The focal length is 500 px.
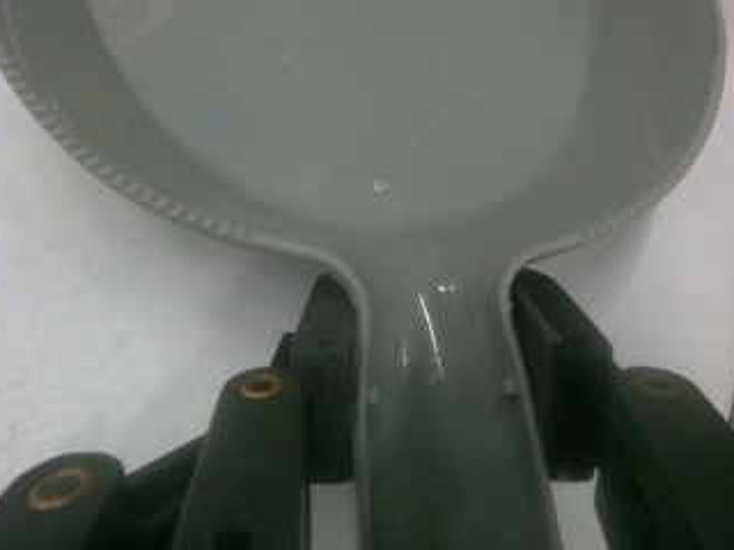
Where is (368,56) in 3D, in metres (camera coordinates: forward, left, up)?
(0.161, 0.000, 0.071)

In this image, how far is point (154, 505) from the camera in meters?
0.062

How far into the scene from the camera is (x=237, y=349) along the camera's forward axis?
112mm

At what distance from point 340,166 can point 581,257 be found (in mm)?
68

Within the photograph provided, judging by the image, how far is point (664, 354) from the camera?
0.410ft

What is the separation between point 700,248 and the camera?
137 millimetres

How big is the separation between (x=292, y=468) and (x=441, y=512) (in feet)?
0.095

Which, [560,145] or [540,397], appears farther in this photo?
[560,145]

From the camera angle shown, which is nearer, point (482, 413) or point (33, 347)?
point (482, 413)

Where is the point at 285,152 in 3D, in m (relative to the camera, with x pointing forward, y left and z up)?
(0.137, 0.022, 0.033)

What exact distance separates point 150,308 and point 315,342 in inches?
2.13

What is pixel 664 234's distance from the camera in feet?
0.451

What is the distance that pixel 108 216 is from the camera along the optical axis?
0.119m

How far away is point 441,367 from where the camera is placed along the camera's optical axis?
3.35 inches

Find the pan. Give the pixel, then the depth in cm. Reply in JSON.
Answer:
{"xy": [379, 113], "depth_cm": 15.1}

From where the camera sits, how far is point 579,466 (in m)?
0.075

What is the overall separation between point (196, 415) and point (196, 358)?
0.012 m

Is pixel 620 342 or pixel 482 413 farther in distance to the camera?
pixel 620 342
